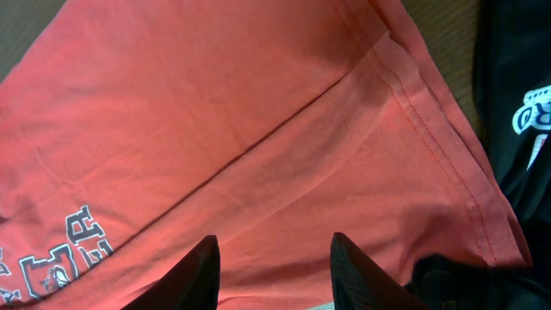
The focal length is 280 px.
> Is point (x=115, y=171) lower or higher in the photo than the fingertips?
higher
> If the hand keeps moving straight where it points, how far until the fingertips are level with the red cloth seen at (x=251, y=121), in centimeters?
13.8 cm
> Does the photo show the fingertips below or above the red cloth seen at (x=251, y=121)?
below
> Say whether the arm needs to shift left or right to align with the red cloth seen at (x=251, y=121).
left
